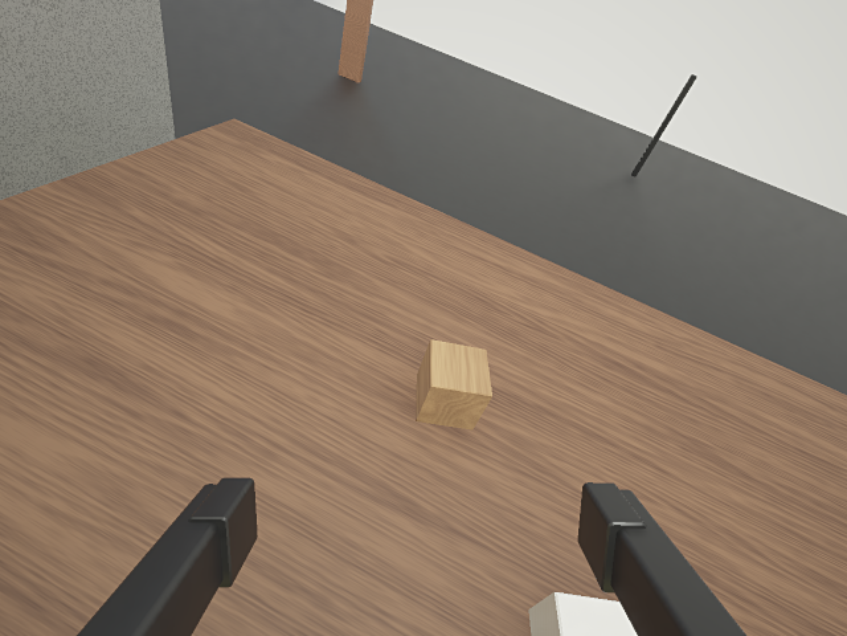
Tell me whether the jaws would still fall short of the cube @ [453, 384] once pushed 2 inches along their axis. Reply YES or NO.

YES

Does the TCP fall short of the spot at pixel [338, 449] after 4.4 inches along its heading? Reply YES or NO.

NO

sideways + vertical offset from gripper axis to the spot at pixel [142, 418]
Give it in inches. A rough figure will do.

5 inches to the left, 0 inches up

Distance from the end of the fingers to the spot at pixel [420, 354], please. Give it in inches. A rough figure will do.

6 inches

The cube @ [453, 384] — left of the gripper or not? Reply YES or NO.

NO

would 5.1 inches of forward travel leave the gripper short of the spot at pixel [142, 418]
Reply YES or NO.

NO

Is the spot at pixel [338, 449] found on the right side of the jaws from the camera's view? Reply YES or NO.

NO

